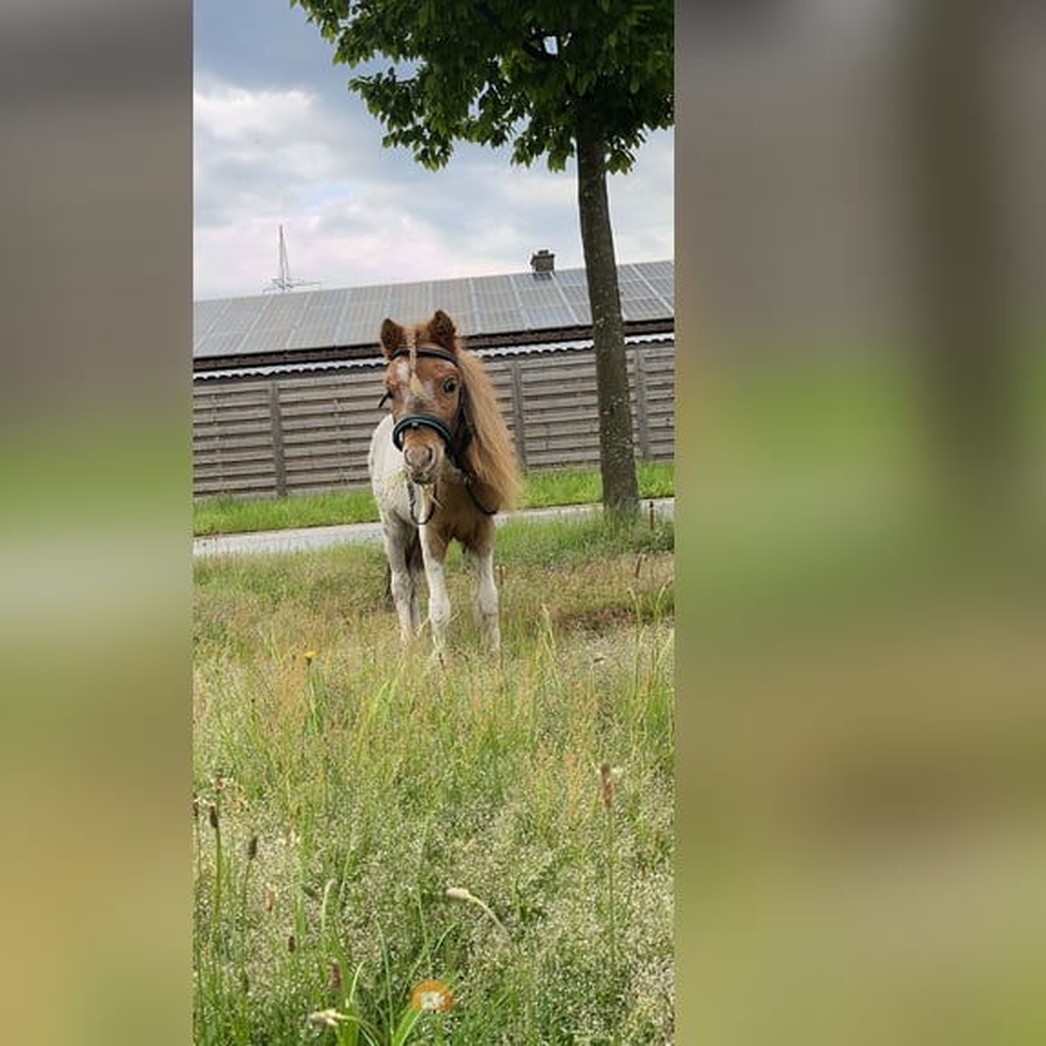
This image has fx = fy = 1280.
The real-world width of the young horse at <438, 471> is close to 0.42 m.
